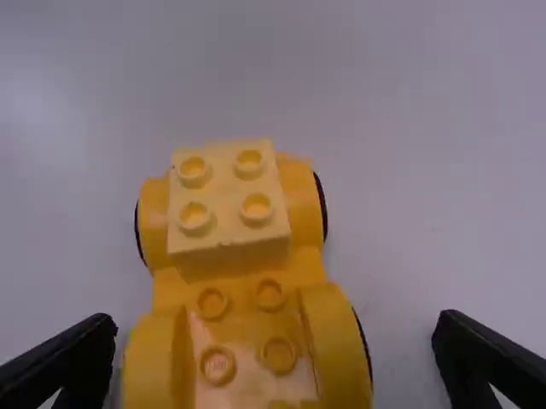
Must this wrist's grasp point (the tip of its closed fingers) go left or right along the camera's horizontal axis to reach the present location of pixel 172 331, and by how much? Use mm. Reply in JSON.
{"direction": "left", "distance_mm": 25}

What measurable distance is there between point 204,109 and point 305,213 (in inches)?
4.20

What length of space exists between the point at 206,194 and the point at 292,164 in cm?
3.0

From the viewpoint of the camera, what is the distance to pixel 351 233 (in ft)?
0.44

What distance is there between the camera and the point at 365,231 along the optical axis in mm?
133

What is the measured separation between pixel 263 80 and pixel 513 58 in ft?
0.49

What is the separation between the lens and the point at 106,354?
90 millimetres

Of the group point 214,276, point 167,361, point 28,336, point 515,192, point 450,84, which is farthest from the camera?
point 450,84

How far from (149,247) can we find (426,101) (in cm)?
15.7

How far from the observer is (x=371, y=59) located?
201 mm

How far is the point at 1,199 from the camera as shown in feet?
0.49

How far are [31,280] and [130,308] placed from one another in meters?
0.04

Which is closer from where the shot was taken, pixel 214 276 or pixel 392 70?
pixel 214 276

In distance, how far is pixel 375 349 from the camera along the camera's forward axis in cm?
10.8

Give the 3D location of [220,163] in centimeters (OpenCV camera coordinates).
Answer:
(-1.6, -1.4, 10.3)

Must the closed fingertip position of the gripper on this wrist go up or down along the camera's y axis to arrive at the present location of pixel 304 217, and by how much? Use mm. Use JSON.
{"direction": "up", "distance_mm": 32}

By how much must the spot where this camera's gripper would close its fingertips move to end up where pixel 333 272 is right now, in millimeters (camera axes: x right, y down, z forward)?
(21, -11, 29)

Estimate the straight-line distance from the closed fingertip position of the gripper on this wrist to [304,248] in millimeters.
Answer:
25

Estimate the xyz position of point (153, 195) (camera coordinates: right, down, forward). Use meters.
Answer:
(-0.037, -0.004, 0.102)

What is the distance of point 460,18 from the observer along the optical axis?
0.737ft

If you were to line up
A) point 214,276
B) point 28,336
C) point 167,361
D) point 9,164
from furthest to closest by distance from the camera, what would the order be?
point 9,164, point 28,336, point 214,276, point 167,361

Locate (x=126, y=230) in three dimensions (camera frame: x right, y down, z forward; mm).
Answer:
(-61, 9, 139)

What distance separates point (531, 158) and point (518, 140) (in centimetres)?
1.2

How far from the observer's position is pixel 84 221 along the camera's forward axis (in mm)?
142

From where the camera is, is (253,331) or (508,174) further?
(508,174)

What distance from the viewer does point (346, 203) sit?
0.465 feet

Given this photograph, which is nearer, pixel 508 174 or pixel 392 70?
pixel 508 174
